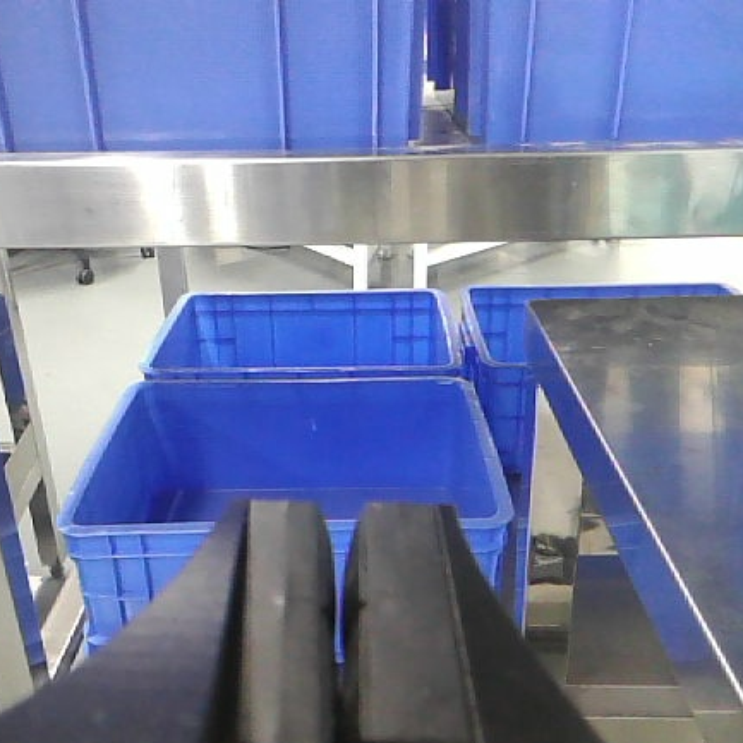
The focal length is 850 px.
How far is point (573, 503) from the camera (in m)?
0.650
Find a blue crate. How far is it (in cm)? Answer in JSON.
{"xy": [187, 447], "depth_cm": 107.5}
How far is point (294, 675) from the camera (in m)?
0.085
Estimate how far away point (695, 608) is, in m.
0.307
